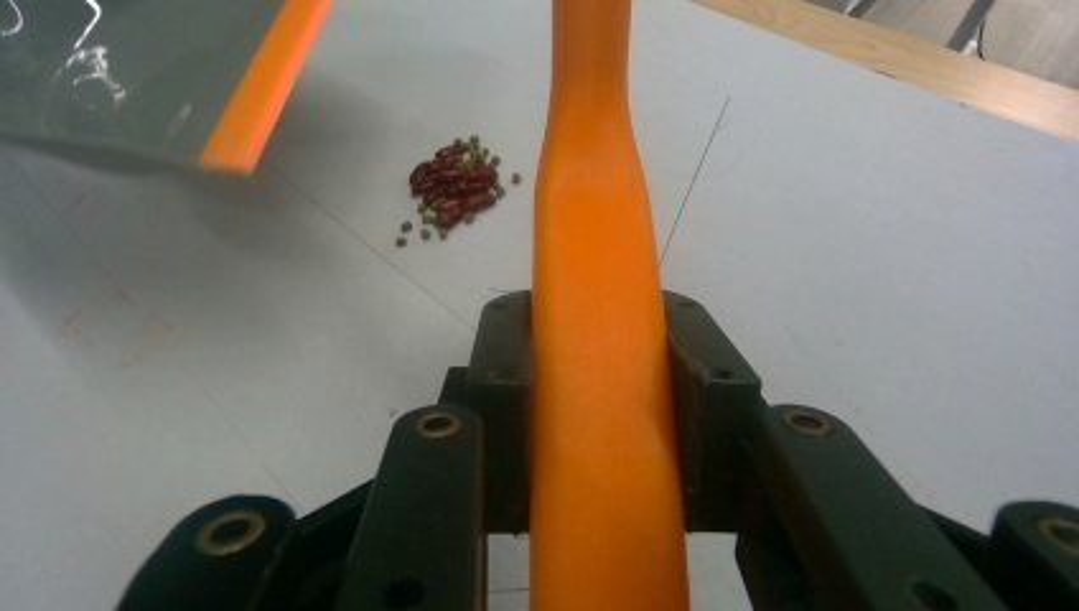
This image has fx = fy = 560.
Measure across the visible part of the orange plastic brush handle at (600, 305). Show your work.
Physical span ≈ 2.1 cm
Endpoints: (536, 308), (660, 304)
Apparent span = √((660 - 536)² + (308 - 304)²) = 124 px
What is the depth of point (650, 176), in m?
0.288
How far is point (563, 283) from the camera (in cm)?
9.5
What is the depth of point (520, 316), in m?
0.098
